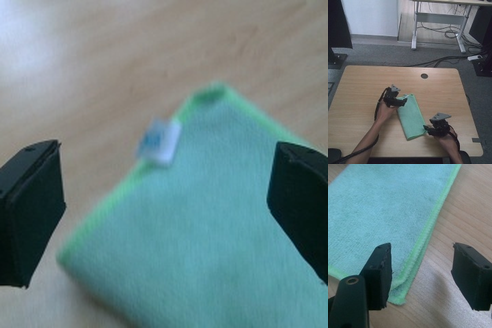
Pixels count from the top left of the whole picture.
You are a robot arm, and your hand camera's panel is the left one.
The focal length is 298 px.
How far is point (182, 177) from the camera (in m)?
0.166
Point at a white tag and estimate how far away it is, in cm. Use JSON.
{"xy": [160, 141], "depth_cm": 17.8}
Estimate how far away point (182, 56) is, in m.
0.220
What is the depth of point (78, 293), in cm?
13.2
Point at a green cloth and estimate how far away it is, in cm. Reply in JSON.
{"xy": [213, 239], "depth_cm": 14.8}
